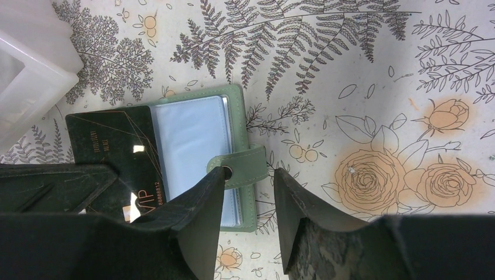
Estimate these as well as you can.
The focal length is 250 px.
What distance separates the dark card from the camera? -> About 7.1 in.
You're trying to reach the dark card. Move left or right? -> Left.
